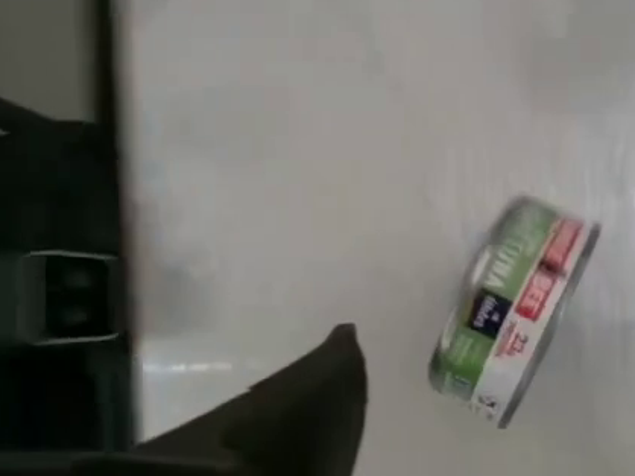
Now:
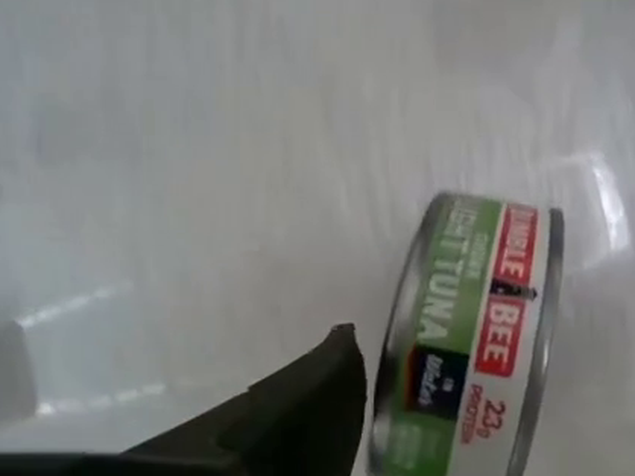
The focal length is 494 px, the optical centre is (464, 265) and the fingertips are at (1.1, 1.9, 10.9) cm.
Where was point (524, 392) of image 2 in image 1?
[541, 333]
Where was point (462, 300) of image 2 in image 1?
[516, 267]
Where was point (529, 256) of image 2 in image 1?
[568, 250]
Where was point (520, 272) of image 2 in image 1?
[559, 259]
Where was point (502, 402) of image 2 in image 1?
[526, 335]
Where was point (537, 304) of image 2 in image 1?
[564, 281]
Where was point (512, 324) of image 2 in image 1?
[545, 290]
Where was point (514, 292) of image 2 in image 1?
[552, 270]
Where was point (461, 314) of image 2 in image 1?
[514, 275]
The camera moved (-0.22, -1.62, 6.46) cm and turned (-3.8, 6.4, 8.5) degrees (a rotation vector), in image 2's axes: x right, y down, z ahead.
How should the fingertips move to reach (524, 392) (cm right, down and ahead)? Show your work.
In image 1: (541, 333)
Lens distortion: small
Without the rotation = (541, 333) rotated by (3.8, -6.4, -8.5) degrees = (492, 292)
Shift in y = 292 - 392 = -100 px
Pixels from centre = 292 - 265 = 27 px
Depth = (focal length · move down - pixels from centre · move ahead) / shift = (494 · (-1.62) - 27 · 6.46) / (-100) = (-800.28 - 174.42) / (-100) = -974.7 / (-100) = 9.7 cm
Right of the camera = (x - centre x) · depth / focal length = (524 - 464) · 9.7 / 494 = 1.2 cm
Down from the camera = (y - centre y) · depth / focal length = (392 - 265) · 9.7 / 494 = 2.5 cm
Offset = (right, down, depth) - fingertips = (1.2, 2.5, 9.7) - (1.1, 1.9, 10.9) = (0.1, 0.6, -1.2) cm
Between the fingers? yes
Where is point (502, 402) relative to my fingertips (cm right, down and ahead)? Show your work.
In image 1: (526, 335)
Lens distortion: small
Without the rotation = (526, 335) rotated by (3.8, -6.4, -8.5) degrees = (478, 296)
Shift in y = 296 - 402 = -106 px
Pixels from centre = 296 - 265 = 31 px
Depth = (focal length · move down - pixels from centre · move ahead) / shift = (494 · (-1.62) - 31 · 6.46) / (-106) = (-800.28 - 200.26) / (-106) = -1000.54 / (-106) = 9.4 cm
Right of the camera = (x - centre x) · depth / focal length = (502 - 464) · 9.4 / 494 = 0.7 cm
Down from the camera = (y - centre y) · depth / focal length = (402 - 265) · 9.4 / 494 = 2.6 cm
Offset = (right, down, depth) - fingertips = (0.7, 2.6, 9.4) - (1.1, 1.9, 10.9) = (-0.4, 0.7, -1.5) cm
Between the fingers? yes
